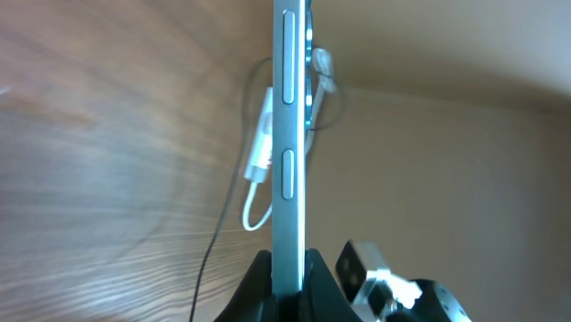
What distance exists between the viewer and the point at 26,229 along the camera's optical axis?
10.56 inches

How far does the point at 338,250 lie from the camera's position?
93.4 cm

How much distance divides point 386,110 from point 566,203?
1.758 feet

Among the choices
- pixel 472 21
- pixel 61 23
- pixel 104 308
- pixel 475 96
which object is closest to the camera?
pixel 61 23

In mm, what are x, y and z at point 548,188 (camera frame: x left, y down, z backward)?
(-717, 74, -794)

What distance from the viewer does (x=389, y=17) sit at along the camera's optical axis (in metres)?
0.623

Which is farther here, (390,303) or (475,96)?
(475,96)

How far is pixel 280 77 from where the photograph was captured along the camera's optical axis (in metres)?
0.071

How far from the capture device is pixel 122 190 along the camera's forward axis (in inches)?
13.88

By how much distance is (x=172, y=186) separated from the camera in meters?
0.427

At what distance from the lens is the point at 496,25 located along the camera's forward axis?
560 mm

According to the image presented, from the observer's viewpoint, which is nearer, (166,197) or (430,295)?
(430,295)

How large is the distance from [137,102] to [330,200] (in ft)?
2.384

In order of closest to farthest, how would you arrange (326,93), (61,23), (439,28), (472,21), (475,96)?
(61,23), (472,21), (439,28), (475,96), (326,93)

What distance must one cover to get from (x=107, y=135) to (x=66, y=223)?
0.097 meters

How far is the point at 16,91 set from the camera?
0.240m

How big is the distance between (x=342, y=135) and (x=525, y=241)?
585mm

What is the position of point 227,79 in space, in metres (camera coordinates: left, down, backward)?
(0.096, -0.134, -0.491)

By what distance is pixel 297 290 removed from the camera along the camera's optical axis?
7.2cm

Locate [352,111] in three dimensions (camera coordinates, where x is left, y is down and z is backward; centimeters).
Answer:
(-22.3, -16.5, -99.5)

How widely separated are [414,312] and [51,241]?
1.159 ft

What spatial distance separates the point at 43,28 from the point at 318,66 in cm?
70.6
